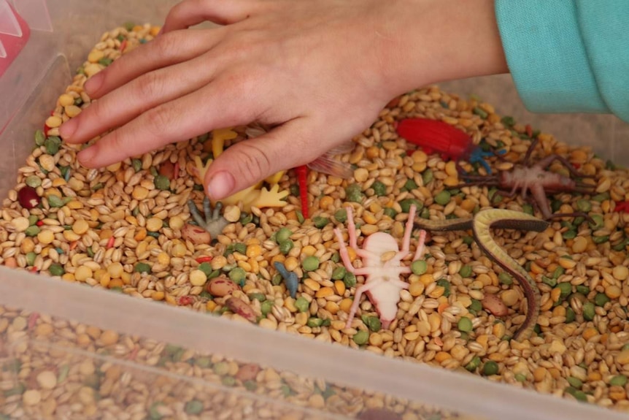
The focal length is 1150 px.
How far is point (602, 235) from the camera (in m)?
0.464
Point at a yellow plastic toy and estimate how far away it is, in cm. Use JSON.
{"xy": [249, 193], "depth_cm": 45.9}
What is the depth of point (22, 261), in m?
0.435
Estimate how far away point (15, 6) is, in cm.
47.1
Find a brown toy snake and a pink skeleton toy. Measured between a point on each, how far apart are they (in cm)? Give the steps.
Brown toy snake: at (499, 253), depth ≈ 44.1 cm
Pink skeleton toy: at (379, 266), depth ≈ 44.0 cm
Gap in the image plane ≈ 4.6 cm
Depth gap = 44.1 - 44.0 = 0.1 cm
Total distance = sqrt(gap in the image plane^2 + depth gap^2) = sqrt(4.6^2 + 0.1^2) = 4.6 cm
